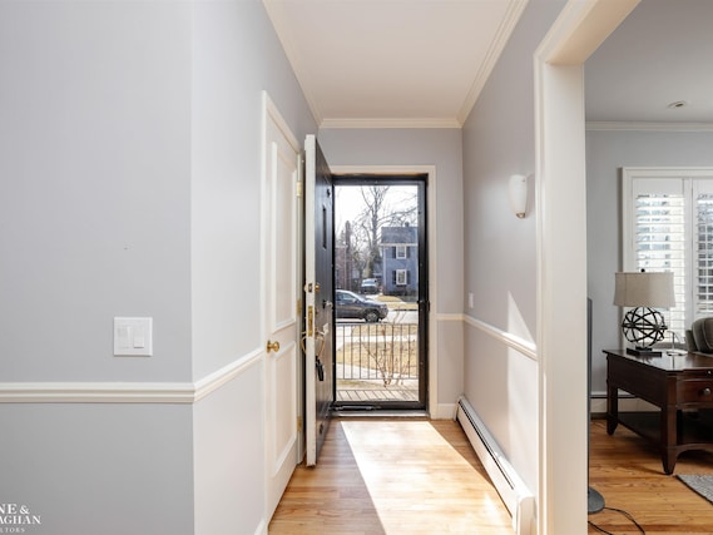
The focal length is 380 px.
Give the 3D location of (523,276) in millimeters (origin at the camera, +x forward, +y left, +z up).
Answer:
(1854, -816, -42)

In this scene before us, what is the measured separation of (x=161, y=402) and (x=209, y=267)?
0.43m

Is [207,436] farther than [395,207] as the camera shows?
No

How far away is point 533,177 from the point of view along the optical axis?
1.73 metres

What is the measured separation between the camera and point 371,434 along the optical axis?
2.98 metres

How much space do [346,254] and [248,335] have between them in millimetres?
1981

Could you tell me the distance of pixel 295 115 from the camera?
8.17 feet

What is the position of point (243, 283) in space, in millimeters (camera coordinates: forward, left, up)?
(1574, 460, -66)

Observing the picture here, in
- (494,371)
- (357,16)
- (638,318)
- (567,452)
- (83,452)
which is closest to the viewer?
(83,452)

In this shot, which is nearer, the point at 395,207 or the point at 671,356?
the point at 671,356

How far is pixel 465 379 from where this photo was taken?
324 centimetres

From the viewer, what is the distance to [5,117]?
1.19m

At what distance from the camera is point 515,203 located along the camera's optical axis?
1865mm

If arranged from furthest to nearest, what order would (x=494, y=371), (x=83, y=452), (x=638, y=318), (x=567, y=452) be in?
(x=638, y=318) → (x=494, y=371) → (x=567, y=452) → (x=83, y=452)

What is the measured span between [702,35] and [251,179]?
2618mm

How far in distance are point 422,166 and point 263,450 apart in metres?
2.56

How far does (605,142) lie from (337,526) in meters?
3.60

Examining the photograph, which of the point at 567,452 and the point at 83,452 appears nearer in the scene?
the point at 83,452

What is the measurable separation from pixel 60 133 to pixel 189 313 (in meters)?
0.67

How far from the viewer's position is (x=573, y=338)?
61.2 inches

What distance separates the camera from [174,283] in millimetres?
1157

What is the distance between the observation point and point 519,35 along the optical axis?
1.91 metres

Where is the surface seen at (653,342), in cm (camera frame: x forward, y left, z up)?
(286, -226, -57)
